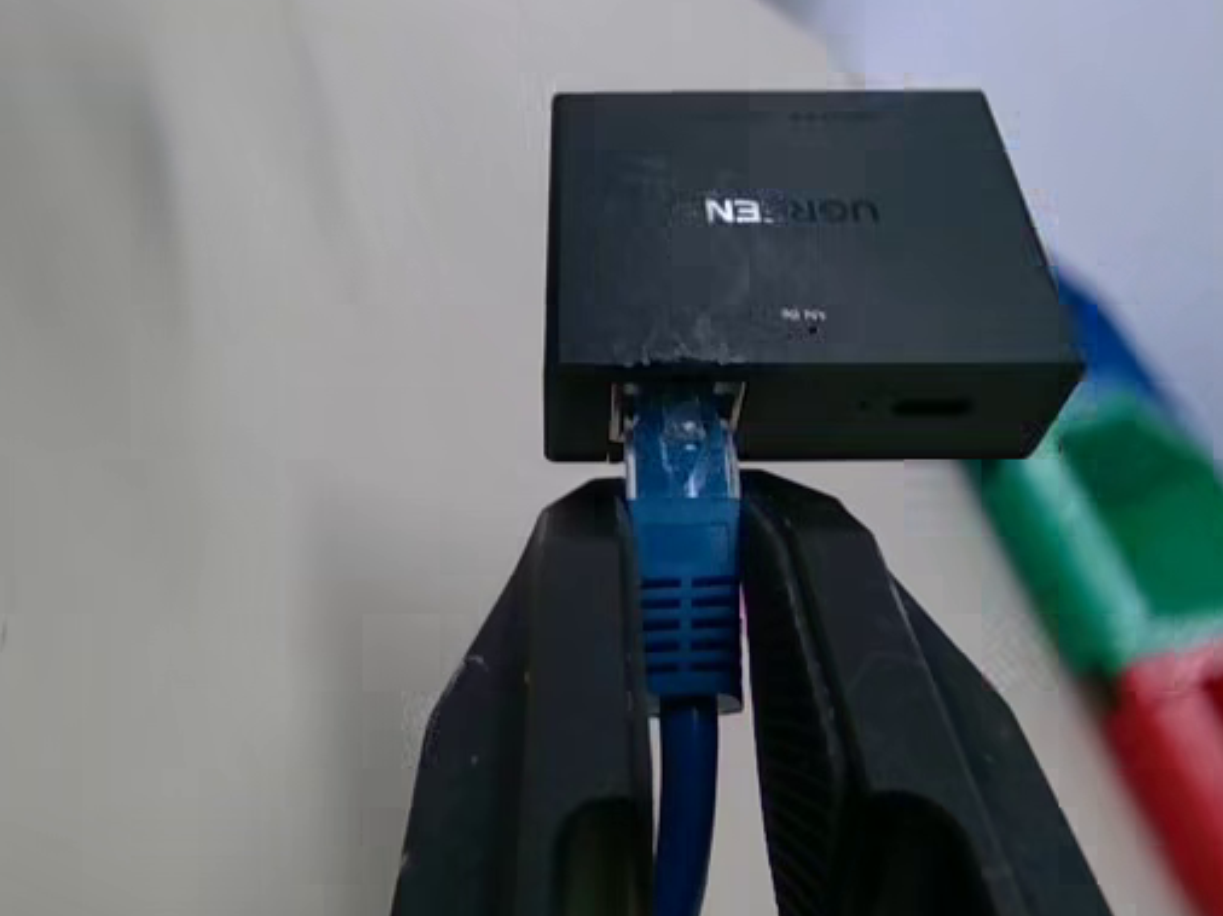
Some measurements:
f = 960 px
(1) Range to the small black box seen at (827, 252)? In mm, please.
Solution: Approx. 100 mm.
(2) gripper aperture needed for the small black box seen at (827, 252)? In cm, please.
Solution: Approx. 5.3 cm.
